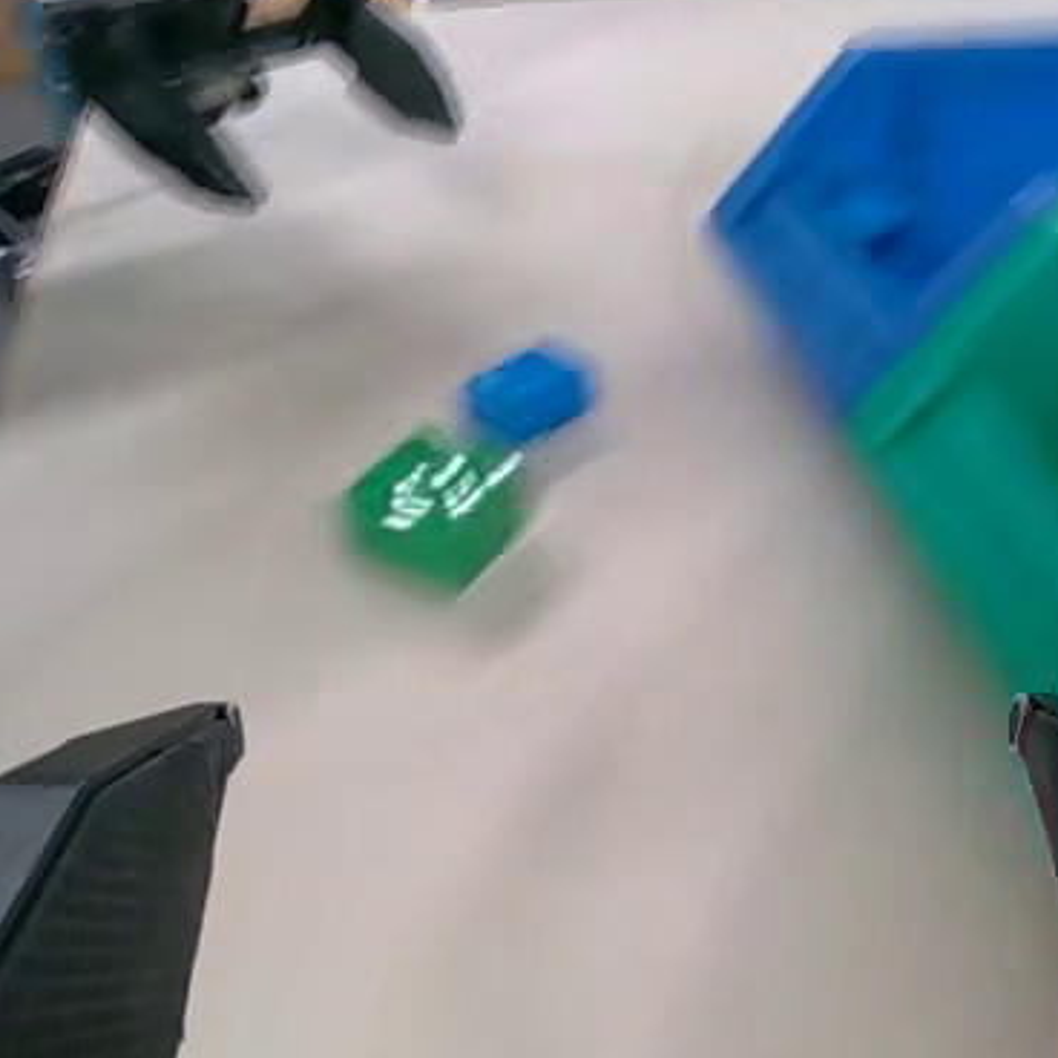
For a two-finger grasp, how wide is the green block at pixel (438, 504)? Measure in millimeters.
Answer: Maybe 38 millimeters.
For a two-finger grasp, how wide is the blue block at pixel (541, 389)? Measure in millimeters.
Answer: Maybe 23 millimeters.
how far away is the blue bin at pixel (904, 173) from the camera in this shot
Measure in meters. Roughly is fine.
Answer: The depth is 0.33 meters.
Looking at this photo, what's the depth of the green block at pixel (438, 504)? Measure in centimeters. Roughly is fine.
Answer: About 26 centimeters.
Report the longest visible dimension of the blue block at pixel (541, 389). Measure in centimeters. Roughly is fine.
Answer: Roughly 3 centimeters at its longest.
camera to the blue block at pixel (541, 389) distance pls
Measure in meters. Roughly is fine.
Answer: Approximately 0.30 meters.
